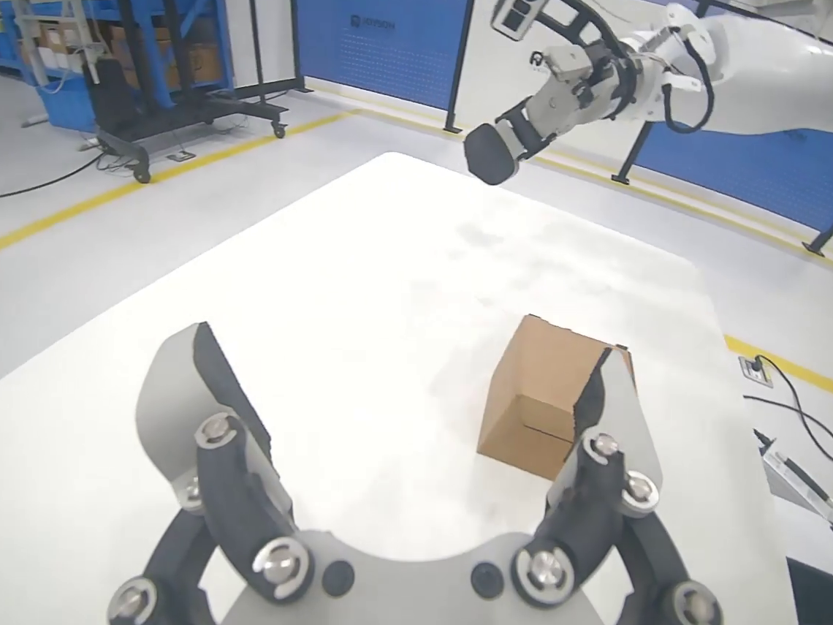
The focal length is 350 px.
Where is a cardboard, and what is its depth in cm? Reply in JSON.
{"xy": [544, 368], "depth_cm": 23.2}
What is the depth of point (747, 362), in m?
1.36
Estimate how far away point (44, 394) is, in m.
0.23
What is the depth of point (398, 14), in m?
2.56
